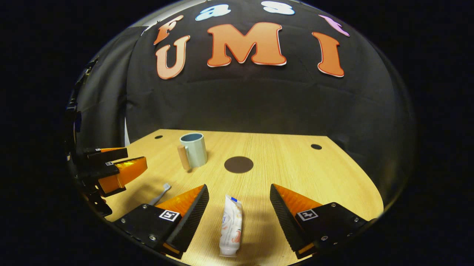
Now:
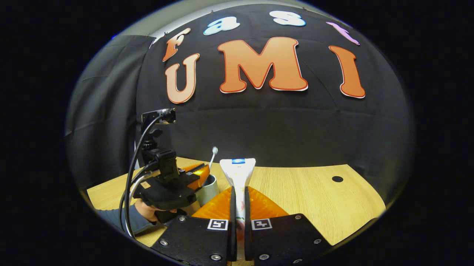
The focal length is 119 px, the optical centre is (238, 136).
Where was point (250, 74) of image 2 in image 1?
[235, 51]
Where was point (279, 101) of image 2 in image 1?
[260, 74]
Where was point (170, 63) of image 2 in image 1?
[161, 45]
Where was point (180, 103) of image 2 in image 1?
[169, 79]
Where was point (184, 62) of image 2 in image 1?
[175, 43]
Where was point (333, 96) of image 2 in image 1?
[311, 72]
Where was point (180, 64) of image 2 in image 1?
[171, 45]
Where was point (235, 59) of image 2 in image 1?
[222, 39]
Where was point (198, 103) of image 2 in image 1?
[187, 76]
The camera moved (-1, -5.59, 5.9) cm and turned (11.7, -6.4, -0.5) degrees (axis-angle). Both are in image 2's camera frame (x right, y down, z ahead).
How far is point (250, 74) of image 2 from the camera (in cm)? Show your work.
Match in image 1: (235, 51)
Lens distortion: too large to triangulate
Depth by eye ≈ 40.8 cm
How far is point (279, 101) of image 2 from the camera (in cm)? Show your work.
Match in image 1: (260, 74)
Lens distortion: too large to triangulate
Depth by eye ≈ 41.2 cm
